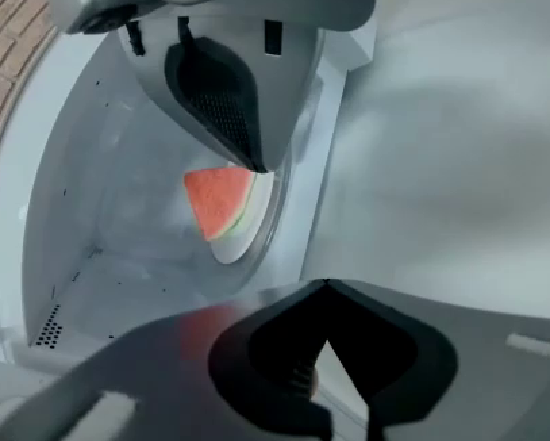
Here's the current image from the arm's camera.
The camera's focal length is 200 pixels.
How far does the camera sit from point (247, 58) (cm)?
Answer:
6.3 centimeters
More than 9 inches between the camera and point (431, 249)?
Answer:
no
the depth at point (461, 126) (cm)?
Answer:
10.1 centimeters
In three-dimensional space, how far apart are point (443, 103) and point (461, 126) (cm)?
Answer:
2.9 centimeters
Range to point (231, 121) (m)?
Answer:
0.108 meters
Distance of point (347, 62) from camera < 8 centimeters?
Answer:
no
